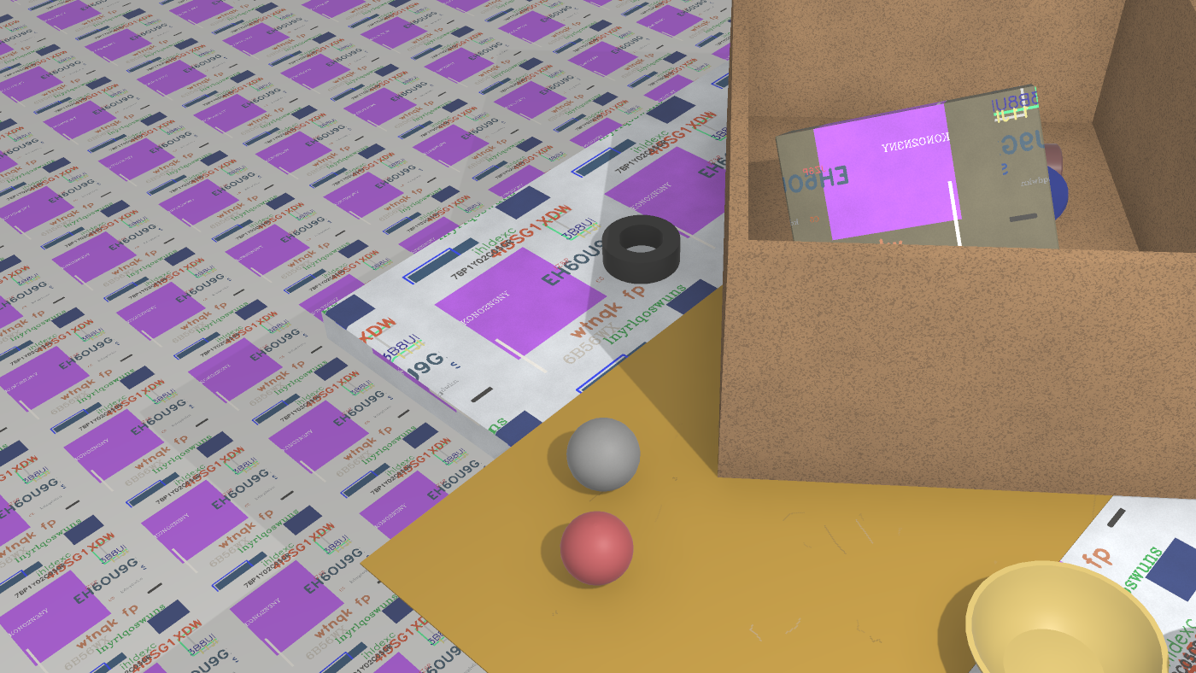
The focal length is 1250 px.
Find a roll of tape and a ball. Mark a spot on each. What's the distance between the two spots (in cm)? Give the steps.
Roll of tape: pixel (643, 261), depth: about 86.3 cm
Ball: pixel (603, 454), depth: about 70.5 cm
Gap in the image plane: about 12.2 cm
Depth gap = 86.3 - 70.5 = 15.8 cm
Distance = sqrt(gap in the image plane^2 + depth gap^2) = sqrt(12.2^2 + 15.8^2) = 20.0 cm
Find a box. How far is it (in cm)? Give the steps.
Position in the image: (924, 176)
Edge pixels: (787, 204), (1046, 166)
Size in the image = sqrt((1046 - 787)^2 + (204 - 166)^2) = 262 px
Actual size: about 15.2 cm
Distance from the camera = focal length * actual size / size in the image = 1250 * 15.2 / 262 = 72.5 cm
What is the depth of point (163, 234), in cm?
193.5
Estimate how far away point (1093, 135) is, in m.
0.985
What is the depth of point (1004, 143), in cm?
73.2
